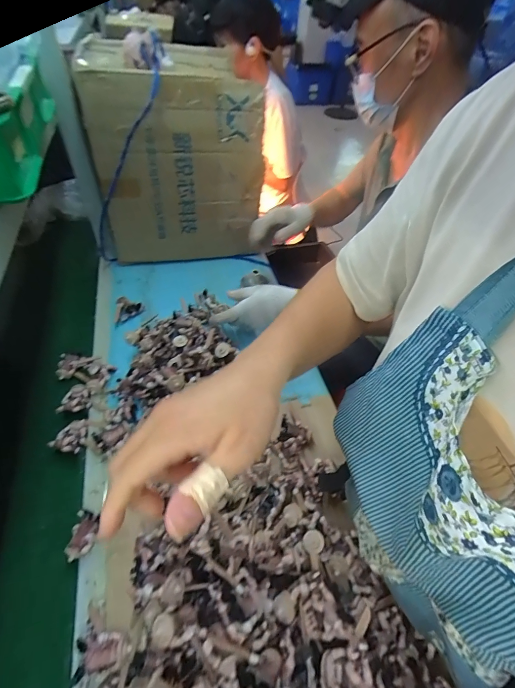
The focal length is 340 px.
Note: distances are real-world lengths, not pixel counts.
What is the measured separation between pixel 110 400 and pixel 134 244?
0.419 meters

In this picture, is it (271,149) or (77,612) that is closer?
(77,612)

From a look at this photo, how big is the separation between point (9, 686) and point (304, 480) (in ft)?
1.401

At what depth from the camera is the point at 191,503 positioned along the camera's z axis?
0.188m

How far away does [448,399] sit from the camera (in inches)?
8.66

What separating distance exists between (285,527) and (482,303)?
415mm

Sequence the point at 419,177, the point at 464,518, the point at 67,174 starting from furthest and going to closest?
the point at 67,174 → the point at 419,177 → the point at 464,518

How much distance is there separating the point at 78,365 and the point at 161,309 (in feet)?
0.978

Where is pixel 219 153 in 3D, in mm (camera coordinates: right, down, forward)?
(-85, -430, 777)

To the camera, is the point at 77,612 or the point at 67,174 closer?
the point at 77,612

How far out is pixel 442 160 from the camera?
9.29 inches

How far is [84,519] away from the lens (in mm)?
486

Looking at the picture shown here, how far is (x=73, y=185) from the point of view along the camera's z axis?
93.6 cm

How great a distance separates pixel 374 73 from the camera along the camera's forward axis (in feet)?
1.970

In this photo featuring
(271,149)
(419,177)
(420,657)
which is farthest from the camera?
(271,149)

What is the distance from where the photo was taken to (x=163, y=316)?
926 millimetres

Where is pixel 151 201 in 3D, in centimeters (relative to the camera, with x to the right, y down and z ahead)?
(-25.0, -33.4, 81.0)

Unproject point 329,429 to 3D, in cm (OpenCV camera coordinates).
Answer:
(12.7, 15.1, 60.9)

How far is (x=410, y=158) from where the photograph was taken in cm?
67.8

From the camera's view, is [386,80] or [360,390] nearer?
[360,390]

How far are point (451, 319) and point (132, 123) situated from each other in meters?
0.743

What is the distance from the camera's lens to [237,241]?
93.5cm

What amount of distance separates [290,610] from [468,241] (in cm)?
40.6
